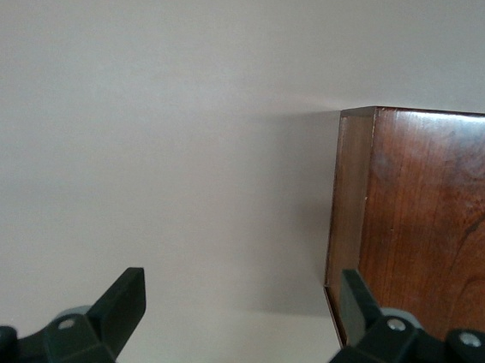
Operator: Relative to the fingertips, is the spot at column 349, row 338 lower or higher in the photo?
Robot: Lower.
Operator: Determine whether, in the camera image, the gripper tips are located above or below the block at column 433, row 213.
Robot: Below.
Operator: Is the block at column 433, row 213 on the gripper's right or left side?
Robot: Right.
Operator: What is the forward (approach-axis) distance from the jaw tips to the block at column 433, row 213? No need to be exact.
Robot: ~0.24 m.
